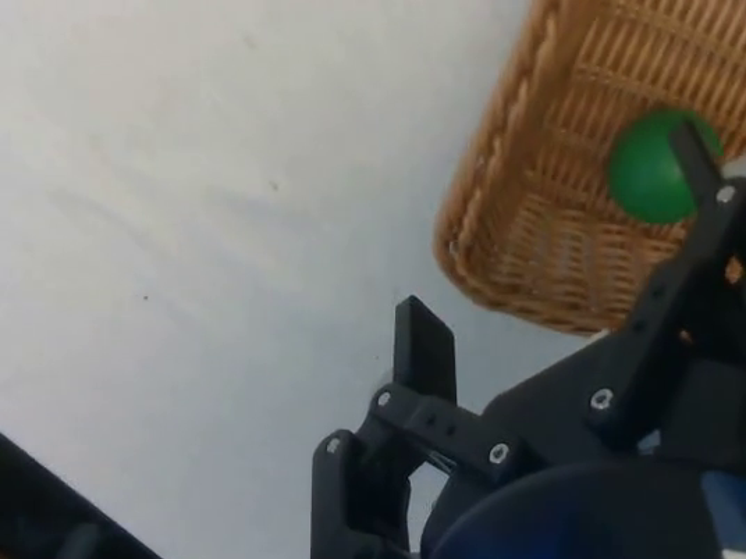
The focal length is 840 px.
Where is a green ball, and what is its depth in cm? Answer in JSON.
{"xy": [647, 187], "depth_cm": 33.3}
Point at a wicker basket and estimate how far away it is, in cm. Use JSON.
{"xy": [533, 239], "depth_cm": 36.7}
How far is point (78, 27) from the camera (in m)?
0.366
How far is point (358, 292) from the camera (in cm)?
44.6
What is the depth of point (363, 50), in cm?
35.7
